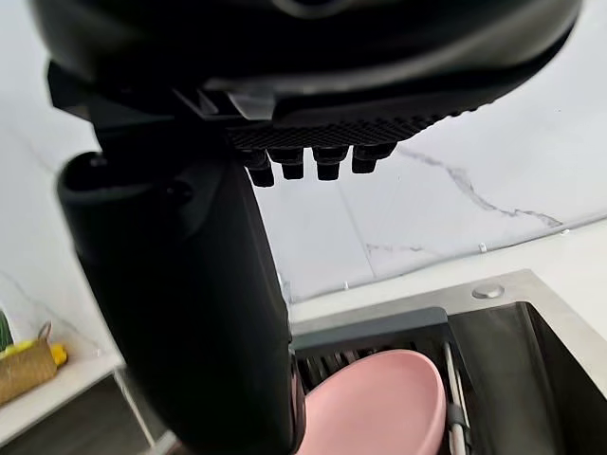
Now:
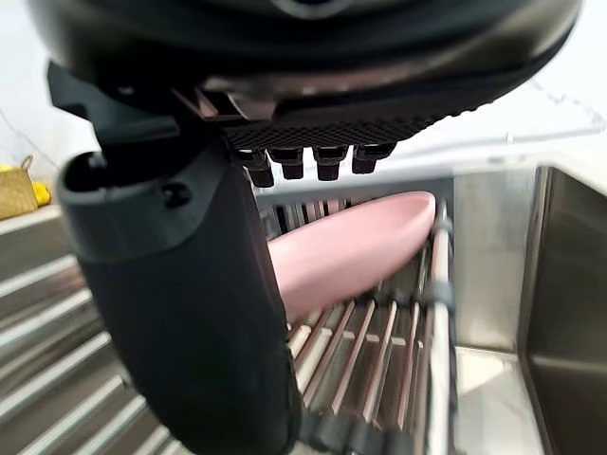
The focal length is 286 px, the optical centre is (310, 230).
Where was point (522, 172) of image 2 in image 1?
[504, 308]
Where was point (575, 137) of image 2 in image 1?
[540, 240]
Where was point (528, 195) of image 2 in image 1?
[518, 328]
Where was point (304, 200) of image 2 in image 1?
[322, 353]
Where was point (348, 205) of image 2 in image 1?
[363, 354]
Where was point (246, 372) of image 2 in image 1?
on the gripper
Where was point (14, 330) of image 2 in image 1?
out of view
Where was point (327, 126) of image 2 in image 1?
on the gripper
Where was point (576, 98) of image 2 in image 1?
[527, 209]
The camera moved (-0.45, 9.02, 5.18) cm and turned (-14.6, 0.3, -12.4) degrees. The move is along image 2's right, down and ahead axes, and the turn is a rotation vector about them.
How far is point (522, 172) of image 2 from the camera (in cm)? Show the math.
Same point in image 1: (504, 308)
Lens distortion: small
Without the rotation = (504, 308) rotated by (14.6, -0.3, 12.4) degrees = (479, 271)
Disparity in y = 271 - 172 = 99 px
Pixels from centre = 271 - 230 = 41 px
Depth = (focal length × move down - pixels from centre × move ahead) / disparity = (286 × 9.02 - 41 × 5.18) / 99 = (2579.72 - 212.38) / 99 = 2367.34 / 99 = 23.9 cm
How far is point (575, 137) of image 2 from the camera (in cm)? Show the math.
Same point in image 1: (540, 240)
Lens distortion: small
Without the rotation = (540, 240) rotated by (14.6, -0.3, 12.4) degrees = (538, 216)
Disparity in y = 216 - 137 = 79 px
Pixels from centre = 216 - 230 = -14 px
Depth = (focal length × move down - pixels from centre × move ahead) / disparity = (286 × 9.02 - (-14) × 5.18) / 79 = (2579.72 - (-72.52)) / 79 = 2652.24 / 79 = 33.6 cm
